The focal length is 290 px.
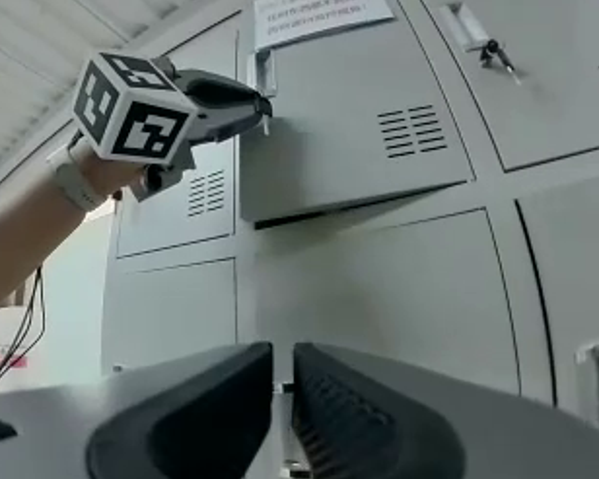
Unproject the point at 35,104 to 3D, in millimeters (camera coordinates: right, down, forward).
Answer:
(-2194, -1072, 1750)

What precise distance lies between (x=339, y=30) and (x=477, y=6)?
0.211 metres

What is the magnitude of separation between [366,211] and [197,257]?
23.5 cm

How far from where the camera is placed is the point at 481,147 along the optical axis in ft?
0.932

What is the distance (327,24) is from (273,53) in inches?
4.04

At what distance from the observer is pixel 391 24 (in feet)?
1.175

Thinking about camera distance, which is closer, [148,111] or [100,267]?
[148,111]

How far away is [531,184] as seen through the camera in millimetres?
256

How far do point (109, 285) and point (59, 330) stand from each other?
6.413 feet

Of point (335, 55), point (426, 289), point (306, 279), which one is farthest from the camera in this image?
point (335, 55)

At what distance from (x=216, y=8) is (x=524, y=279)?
169.2 cm

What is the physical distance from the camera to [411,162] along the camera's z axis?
31.2cm

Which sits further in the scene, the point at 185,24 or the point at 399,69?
the point at 185,24

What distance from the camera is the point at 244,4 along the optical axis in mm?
1219

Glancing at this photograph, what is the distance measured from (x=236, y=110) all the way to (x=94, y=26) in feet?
6.345

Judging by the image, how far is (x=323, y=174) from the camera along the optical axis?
0.349 metres

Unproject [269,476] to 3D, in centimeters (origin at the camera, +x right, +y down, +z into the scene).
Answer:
(-3.0, 26.7, 28.9)

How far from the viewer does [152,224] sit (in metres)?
0.447

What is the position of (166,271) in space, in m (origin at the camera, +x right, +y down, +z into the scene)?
(-0.195, 0.050, 0.411)

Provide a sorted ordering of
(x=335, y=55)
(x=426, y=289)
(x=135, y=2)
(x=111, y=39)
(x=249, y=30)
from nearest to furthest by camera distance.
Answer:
(x=426, y=289) → (x=335, y=55) → (x=249, y=30) → (x=135, y=2) → (x=111, y=39)

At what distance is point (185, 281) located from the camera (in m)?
0.392

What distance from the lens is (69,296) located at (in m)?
1.747
